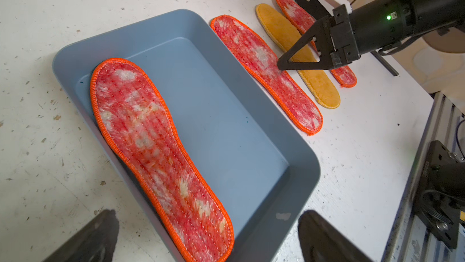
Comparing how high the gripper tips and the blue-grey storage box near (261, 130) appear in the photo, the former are lower.
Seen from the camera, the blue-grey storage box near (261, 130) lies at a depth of 27 cm.
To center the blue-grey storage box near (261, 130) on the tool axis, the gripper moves 7 cm to the right and 5 cm down.
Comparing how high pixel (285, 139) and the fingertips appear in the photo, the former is higher.
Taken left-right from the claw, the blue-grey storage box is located 7 cm to the right.
